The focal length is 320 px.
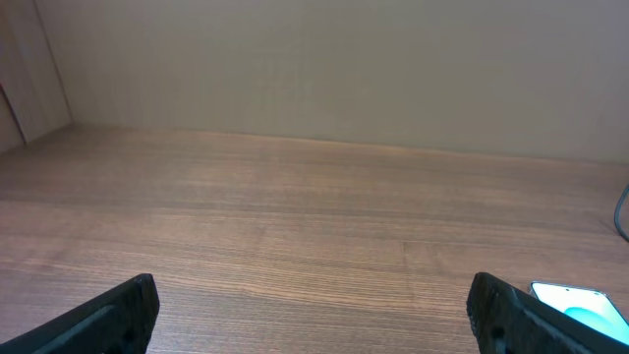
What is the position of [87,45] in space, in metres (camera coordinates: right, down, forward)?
(-0.433, -0.253, 0.602)

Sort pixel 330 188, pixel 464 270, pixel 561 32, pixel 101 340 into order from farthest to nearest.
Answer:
pixel 561 32
pixel 330 188
pixel 464 270
pixel 101 340

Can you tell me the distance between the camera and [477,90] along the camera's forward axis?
1.894ft

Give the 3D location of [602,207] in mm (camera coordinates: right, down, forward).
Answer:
(420, 43, 459)

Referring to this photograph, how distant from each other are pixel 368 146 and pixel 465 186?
195 mm

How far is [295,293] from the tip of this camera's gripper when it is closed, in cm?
22.7

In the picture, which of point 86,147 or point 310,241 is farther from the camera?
point 86,147

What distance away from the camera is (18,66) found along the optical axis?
561 millimetres

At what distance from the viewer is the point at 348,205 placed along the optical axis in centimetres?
44.2

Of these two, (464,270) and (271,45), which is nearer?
(464,270)

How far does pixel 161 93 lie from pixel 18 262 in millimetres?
401

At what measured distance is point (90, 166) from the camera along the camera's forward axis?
1.674 ft

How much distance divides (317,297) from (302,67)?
0.425 meters

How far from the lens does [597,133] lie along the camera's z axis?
595 mm

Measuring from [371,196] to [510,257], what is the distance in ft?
0.610

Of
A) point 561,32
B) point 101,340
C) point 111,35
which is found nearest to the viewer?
point 101,340

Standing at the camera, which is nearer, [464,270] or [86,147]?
[464,270]

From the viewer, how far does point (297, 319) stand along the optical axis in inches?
11.15

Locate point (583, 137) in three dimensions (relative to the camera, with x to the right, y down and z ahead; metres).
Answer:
(0.513, -0.078, 0.602)

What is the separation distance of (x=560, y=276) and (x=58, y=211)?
60.1 cm

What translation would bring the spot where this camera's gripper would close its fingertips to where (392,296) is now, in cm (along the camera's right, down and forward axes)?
(7.7, 8.1, 21.4)

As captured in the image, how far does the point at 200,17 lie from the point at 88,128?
33.0 cm

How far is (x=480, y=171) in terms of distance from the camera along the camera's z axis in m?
0.542

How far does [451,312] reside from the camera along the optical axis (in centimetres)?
29.5

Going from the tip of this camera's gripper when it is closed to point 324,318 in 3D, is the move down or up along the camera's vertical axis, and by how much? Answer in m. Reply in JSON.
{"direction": "down", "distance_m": 0.092}

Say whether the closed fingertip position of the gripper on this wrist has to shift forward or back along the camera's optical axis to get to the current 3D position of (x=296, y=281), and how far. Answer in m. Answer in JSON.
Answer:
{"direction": "forward", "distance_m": 0.225}

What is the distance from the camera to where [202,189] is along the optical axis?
46.4cm
